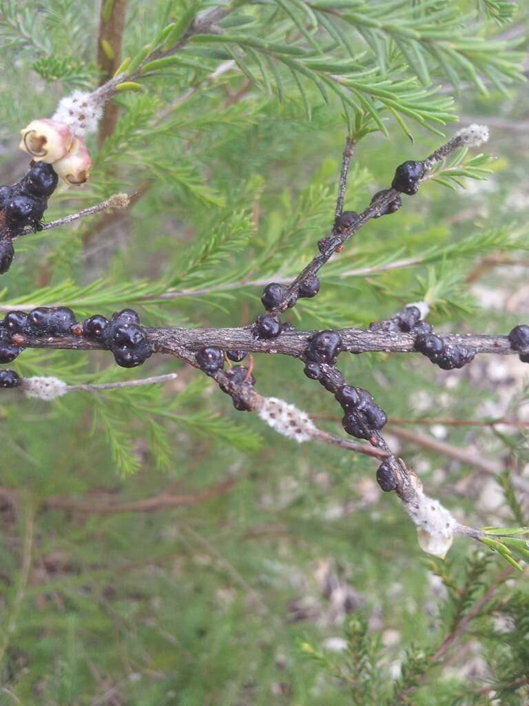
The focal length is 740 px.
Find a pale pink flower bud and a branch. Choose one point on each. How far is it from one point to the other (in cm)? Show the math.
Pale pink flower bud: at (46, 140), depth ≈ 10.9 cm
Branch: at (282, 343), depth ≈ 12.4 cm
Difference in the image plane ≈ 4.6 cm
Depth difference = 12.4 - 10.9 = 1.5 cm
Distance = √(difference in the image plane² + depth difference²) = √(4.6² + 1.5²) = 4.8 cm
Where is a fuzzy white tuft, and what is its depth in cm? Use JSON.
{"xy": [431, 522], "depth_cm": 11.3}
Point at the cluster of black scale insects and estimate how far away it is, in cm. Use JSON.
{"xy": [425, 340], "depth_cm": 12.7}
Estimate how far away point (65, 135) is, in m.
0.11
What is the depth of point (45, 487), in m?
0.27
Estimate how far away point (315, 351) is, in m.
0.12
